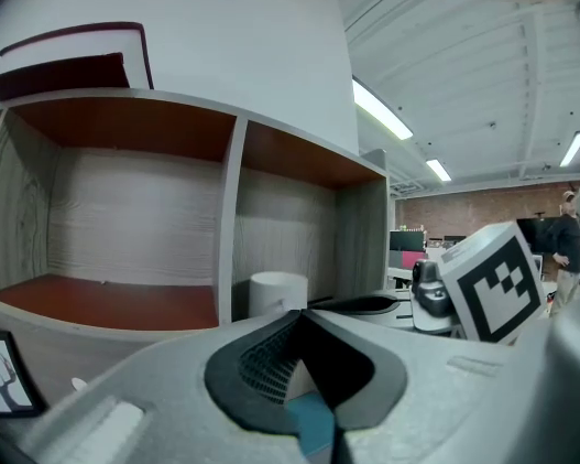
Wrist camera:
Input: Estimate the camera's range to pixel column 409, row 111. Use millimeters. Return JSON.
Output: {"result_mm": 1638}
Input: Estimate the camera's range to pixel column 335, row 131. Use millimeters. Return JSON.
Output: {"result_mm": 374}
Input: Estimate the camera's range to pixel column 431, row 170. Use millimeters. Return JSON.
Output: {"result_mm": 2873}
Input: Estimate the camera's range to pixel column 368, row 343. Use millimeters. Return JSON.
Output: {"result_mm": 63}
Input: Estimate the camera's range to pixel column 222, row 107. Use millimeters. Return JSON.
Output: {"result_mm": 134}
Input: Estimate the camera's range to pixel column 162, row 171. Use millimeters. Return JSON.
Output: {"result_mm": 213}
Input: Please report the distance between the lens and pixel column 308, row 121. Use millimeters. Return JSON.
Output: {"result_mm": 335}
Input: If you measured straight from pixel column 162, row 171 to pixel column 222, row 107 with a ruler, what would you get? Use millimeters. Return JSON.
Output: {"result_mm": 154}
